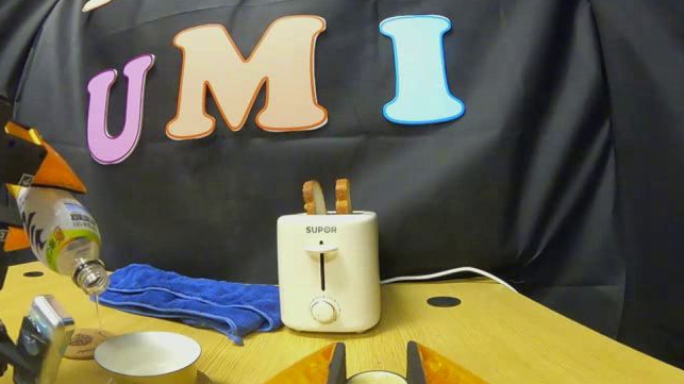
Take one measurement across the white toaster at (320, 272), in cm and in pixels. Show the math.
Physical size: about 13.2 cm
Edge pixels: (278, 274), (377, 271)
Apparent size = sqrt((377 - 278)^2 + (274 - 271)^2) = 99 px
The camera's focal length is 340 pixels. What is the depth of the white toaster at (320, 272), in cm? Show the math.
Distance = focal length * physical size / apparent size = 340 * 13.2 / 99 = 45.3 cm
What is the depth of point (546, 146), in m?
0.699
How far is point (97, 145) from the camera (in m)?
0.755
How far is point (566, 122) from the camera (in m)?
0.681
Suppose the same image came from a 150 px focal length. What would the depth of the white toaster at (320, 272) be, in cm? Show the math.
Distance = focal length * physical size / apparent size = 150 * 13.2 / 99 = 20.0 cm
